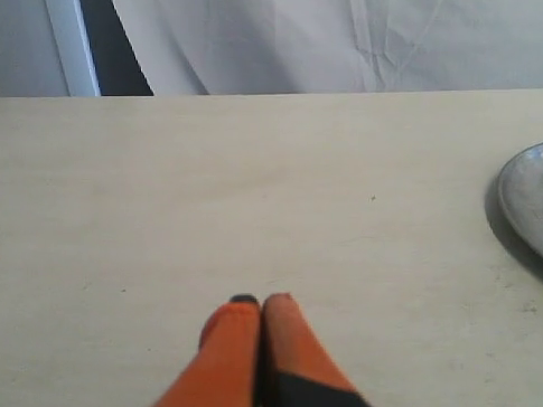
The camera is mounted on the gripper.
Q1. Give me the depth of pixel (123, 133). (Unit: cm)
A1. About 57.8 centimeters.

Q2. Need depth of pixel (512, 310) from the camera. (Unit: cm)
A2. It's roughly 35.9 centimeters from the lens.

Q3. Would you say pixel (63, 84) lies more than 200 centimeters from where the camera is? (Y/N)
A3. N.

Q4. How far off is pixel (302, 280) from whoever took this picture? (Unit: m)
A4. Depth: 0.385 meters.

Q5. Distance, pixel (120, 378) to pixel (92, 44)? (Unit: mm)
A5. Estimated: 769 millimeters.

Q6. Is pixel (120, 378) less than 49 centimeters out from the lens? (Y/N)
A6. Y.

